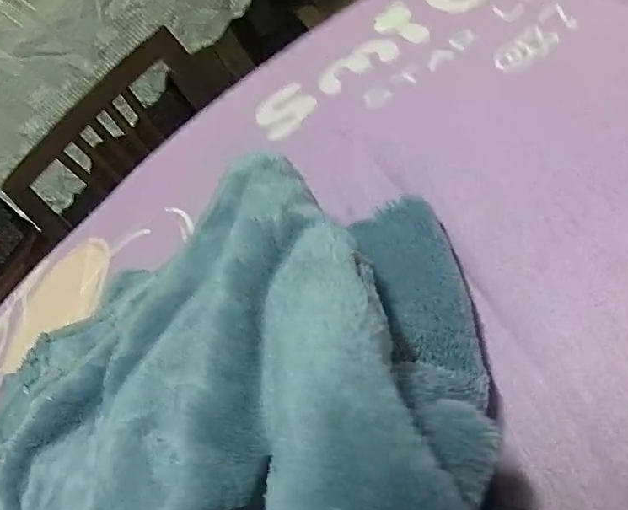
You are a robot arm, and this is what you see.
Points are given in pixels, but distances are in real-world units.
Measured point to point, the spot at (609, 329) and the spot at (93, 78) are 96 centimeters apart.
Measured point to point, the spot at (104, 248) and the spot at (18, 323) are 13 centimeters apart.
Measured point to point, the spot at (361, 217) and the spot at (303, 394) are 14 centimeters apart.
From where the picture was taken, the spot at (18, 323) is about 45 centimeters away.
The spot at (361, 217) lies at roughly 24 centimeters from the camera.
